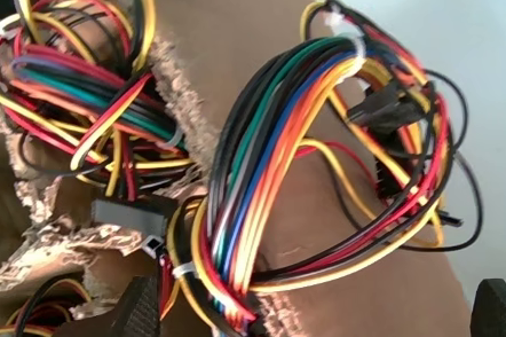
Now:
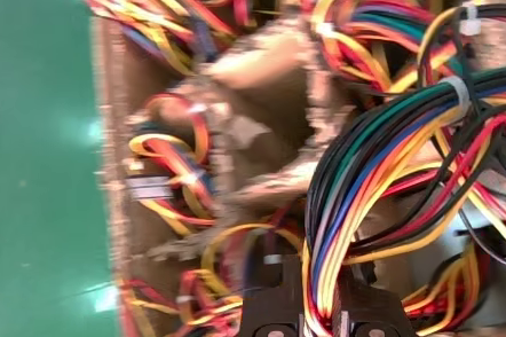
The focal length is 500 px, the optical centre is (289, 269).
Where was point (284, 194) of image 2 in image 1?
[22, 288]
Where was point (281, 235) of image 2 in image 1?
[30, 334]
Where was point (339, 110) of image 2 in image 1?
[49, 182]
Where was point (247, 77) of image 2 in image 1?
out of view
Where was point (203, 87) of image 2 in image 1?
out of view
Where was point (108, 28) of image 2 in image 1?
out of view
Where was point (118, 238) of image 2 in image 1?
out of view
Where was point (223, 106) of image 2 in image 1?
out of view
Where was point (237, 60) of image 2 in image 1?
out of view
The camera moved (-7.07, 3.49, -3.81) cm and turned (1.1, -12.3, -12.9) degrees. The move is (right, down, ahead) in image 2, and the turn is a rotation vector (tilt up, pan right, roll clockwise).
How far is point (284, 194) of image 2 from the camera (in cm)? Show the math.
Match in image 1: (22, 288)
Lens distortion: small
Without the rotation = (22, 288) rotated by (-1.1, 12.3, 12.9) degrees = (148, 252)
Disparity in x = 148 - 284 = -136 px
Pixels from centre = 148 - 289 = -141 px
Depth = (focal length * move right - pixels from centre * move ahead) / disparity = (500 * (-7.07) - (-141) * (-3.81)) / (-136) = (-3535 - 537.21) / (-136) = -4072.21 / (-136) = 29.9 cm
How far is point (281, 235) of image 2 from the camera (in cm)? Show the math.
Match in image 1: (30, 334)
Lens distortion: small
Without the rotation = (30, 334) rotated by (-1.1, 12.3, 12.9) degrees = (145, 295)
Disparity in x = 145 - 281 = -136 px
Pixels from centre = 145 - 289 = -144 px
Depth = (focal length * move right - pixels from centre * move ahead) / disparity = (500 * (-7.07) - (-144) * (-3.81)) / (-136) = (-3535 - 548.64) / (-136) = -4083.64 / (-136) = 30.0 cm
